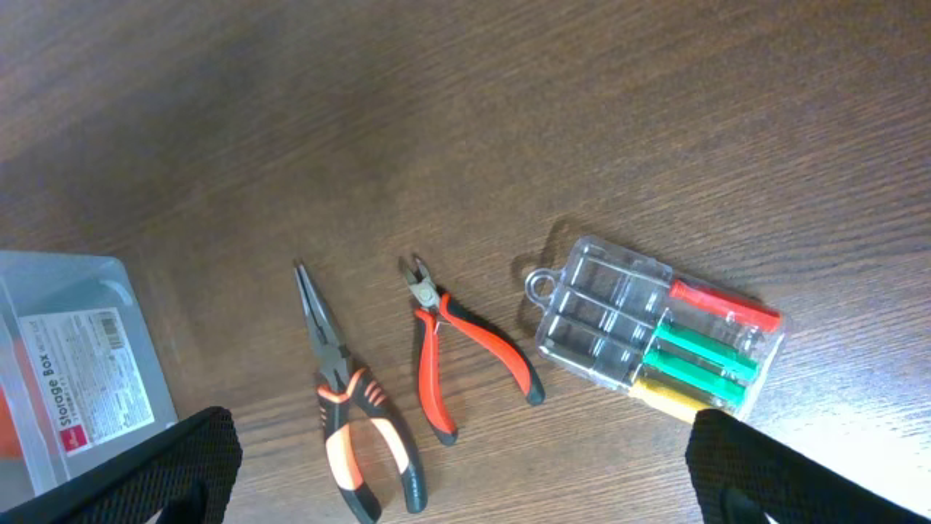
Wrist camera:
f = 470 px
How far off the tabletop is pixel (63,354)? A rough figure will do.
72 millimeters

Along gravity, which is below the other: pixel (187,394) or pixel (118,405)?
Pixel (187,394)

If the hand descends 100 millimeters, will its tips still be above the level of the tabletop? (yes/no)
Yes

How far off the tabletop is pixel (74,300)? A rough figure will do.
51 millimeters

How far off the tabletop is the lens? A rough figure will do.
277 millimeters

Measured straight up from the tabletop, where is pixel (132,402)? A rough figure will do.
36 millimeters

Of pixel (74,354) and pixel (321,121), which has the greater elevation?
Pixel (74,354)

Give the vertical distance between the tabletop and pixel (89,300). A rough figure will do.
41 millimeters

